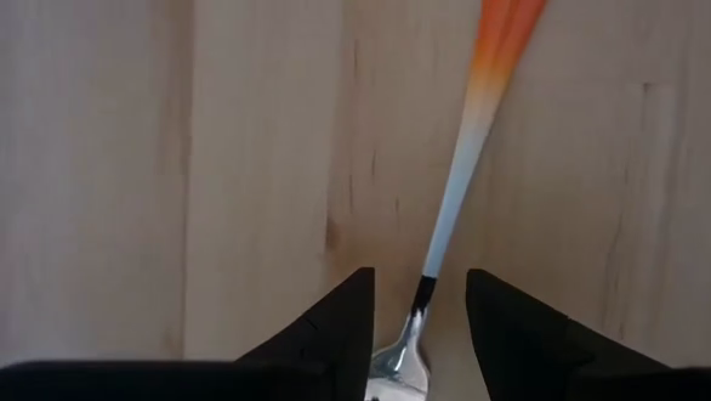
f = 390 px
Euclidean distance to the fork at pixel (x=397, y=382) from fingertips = 1.3 inches
